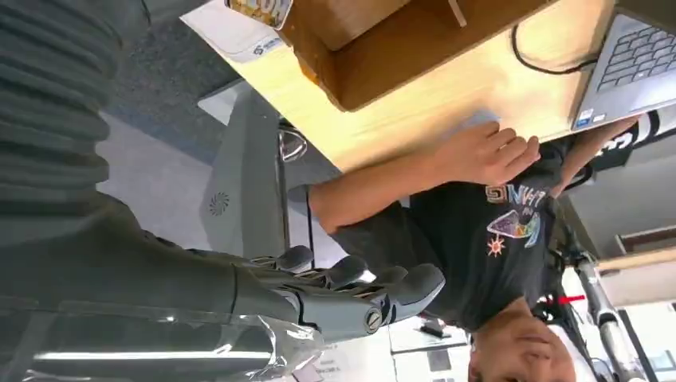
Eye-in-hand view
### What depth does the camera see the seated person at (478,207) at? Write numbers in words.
Six hundred seventy-two millimetres

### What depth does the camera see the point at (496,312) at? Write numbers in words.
Six hundred sixty millimetres

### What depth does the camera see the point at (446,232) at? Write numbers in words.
Six hundred seventy-six millimetres

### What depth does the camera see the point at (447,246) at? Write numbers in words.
Six hundred seventy-one millimetres

